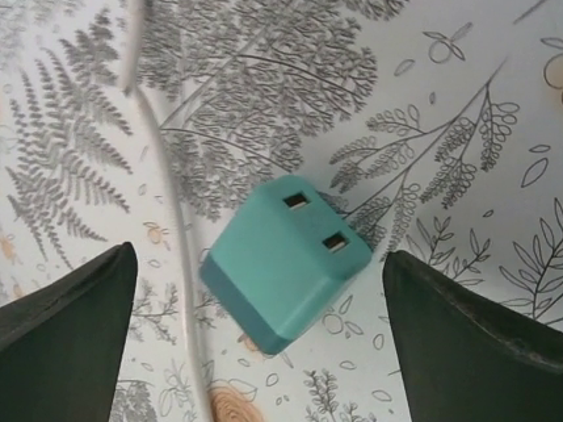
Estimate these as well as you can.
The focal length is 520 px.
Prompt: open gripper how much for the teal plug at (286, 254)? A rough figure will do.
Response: 5 cm

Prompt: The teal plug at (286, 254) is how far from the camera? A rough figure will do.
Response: 16 cm

